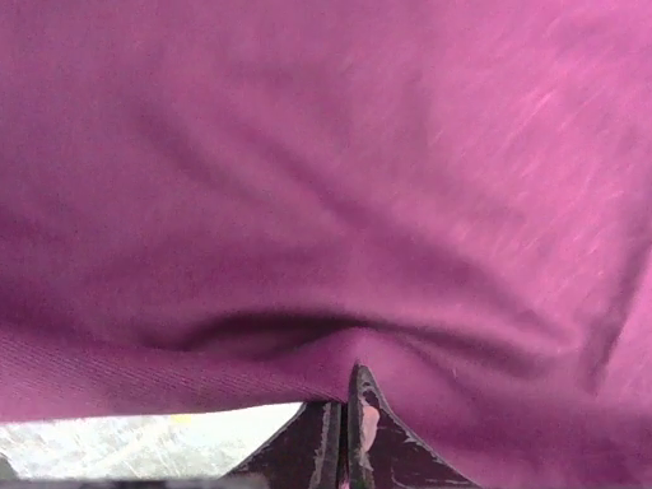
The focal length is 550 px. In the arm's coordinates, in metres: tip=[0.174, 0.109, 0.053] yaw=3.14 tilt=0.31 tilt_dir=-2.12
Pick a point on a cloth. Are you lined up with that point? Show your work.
Cloth: at (166, 204)
Where the gripper would land: (325, 291)
Gap right in the image ≈ -0.045 m
Gap up in the image ≈ 0.033 m
Image right, in the arm's axes = (cos(yaw), sin(yaw)) = (cos(3.14), sin(3.14)) = (-1.000, 0.002)
Image up, in the arm's axes = (-sin(yaw), cos(yaw)) = (-0.002, -1.000)
Move = gap right × image right + gap up × image up = -0.045 × (-1.000, 0.002) + 0.033 × (-0.002, -1.000) = (0.045, -0.033) m
Target = tip + move = (0.174, 0.109) + (0.045, -0.033) = (0.219, 0.076) m
Length of the move = √(0.045² + (-0.033)²) = 0.056 m
Lined up (within 0.02 m)? 0.056 ≥ 0.02, so no
